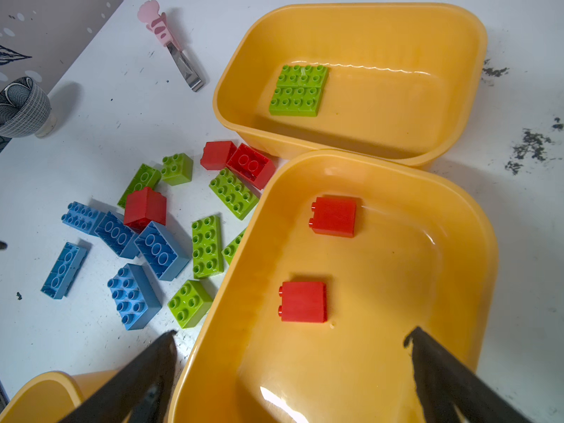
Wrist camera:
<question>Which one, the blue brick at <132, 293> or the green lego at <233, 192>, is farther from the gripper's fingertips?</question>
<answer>blue brick</answer>
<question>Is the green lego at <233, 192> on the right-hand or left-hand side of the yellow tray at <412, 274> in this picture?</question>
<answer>left</answer>
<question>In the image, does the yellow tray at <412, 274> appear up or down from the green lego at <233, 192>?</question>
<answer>down</answer>
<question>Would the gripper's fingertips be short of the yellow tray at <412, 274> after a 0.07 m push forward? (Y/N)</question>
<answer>Y.</answer>
